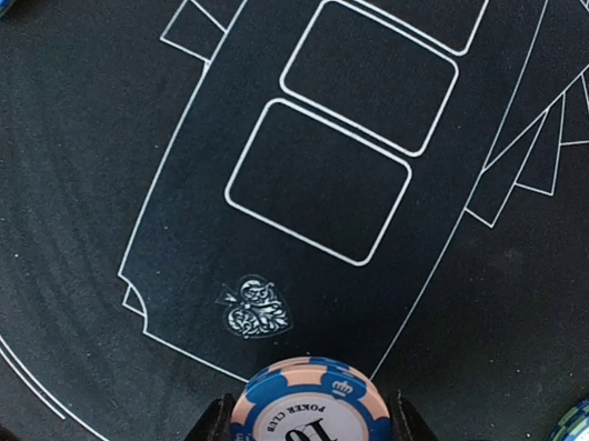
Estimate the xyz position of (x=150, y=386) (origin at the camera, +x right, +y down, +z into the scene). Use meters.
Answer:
(-0.049, 0.056, 0.114)

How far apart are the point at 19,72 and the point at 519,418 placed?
0.224 metres

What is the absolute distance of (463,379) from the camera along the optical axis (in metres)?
0.114

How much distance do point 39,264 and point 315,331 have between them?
0.095 m

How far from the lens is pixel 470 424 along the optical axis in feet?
0.384

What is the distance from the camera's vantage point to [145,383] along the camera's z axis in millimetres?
114

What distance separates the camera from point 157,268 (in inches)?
4.29

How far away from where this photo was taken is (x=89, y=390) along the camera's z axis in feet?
0.377

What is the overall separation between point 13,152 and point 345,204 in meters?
0.111

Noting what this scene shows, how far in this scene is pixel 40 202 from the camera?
0.349 feet

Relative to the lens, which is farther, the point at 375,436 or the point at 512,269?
the point at 512,269

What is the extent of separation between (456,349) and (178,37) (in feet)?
0.429

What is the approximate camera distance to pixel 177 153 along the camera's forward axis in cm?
10.5

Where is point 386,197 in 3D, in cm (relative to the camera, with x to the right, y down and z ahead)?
(2.6, -0.7, 10.6)

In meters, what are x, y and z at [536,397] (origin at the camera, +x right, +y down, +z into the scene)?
(0.093, 0.069, 0.116)

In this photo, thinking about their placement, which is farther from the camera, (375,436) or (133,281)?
(133,281)

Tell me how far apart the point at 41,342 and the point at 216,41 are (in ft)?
0.389

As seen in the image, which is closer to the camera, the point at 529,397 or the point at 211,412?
the point at 211,412

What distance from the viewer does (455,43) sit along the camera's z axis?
0.329 ft

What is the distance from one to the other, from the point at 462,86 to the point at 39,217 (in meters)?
0.141

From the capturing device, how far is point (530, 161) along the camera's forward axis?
10.5 cm
